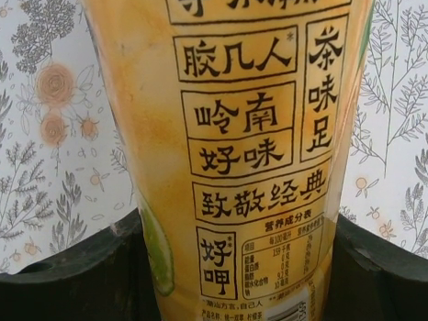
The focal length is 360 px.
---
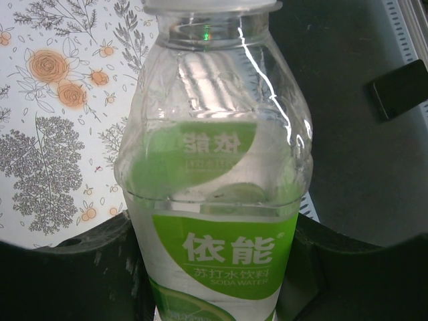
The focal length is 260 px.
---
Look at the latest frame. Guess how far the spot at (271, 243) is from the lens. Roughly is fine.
7 cm

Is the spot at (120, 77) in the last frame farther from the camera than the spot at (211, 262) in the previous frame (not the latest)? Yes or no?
Yes

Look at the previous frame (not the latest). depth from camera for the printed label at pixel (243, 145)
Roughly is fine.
6 cm

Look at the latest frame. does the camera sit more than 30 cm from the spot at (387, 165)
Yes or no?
Yes

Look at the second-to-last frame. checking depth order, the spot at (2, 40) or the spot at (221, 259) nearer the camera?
The spot at (221, 259)

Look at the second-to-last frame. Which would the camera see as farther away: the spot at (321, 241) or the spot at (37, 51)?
The spot at (37, 51)

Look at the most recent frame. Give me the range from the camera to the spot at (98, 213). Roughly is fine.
30 cm

